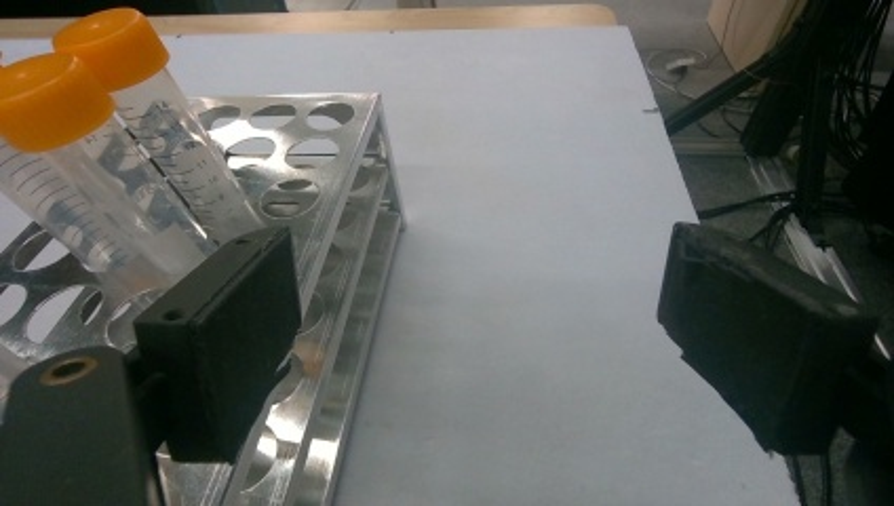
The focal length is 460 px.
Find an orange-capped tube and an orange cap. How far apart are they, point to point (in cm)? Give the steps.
Orange-capped tube: at (112, 39), depth: about 10.3 cm
Orange cap: at (57, 104), depth: about 8.9 cm
Offset in the image plane: about 1.9 cm
Depth offset = 10.3 - 8.9 = 1.4 cm
Straight-line distance = sqrt(offset in the image plane^2 + depth offset^2) = sqrt(1.9^2 + 1.4^2) = 2.4 cm
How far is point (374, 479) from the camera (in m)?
0.163
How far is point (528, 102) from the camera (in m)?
0.309
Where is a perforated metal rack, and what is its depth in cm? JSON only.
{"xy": [302, 142], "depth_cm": 16.7}
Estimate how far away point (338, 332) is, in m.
0.154
